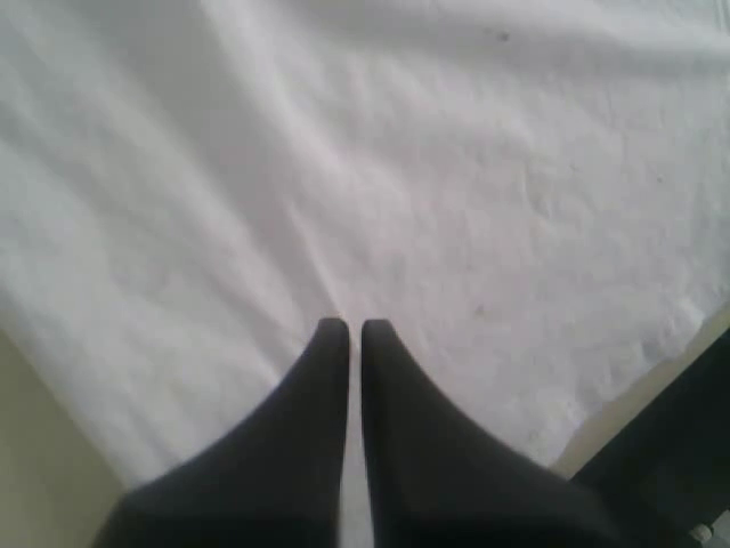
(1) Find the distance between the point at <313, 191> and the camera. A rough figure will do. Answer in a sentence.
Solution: The point at <313, 191> is at a depth of 20 centimetres.
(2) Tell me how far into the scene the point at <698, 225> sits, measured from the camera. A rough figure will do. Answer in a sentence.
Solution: The point at <698, 225> is at a depth of 30 centimetres.
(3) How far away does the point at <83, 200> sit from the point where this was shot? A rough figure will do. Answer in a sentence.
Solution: The range from the camera to the point at <83, 200> is 16 centimetres.
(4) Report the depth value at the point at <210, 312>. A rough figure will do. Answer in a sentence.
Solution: The point at <210, 312> has a depth from the camera of 19 centimetres.
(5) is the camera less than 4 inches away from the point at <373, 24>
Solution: no
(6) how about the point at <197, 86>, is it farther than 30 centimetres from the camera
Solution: no
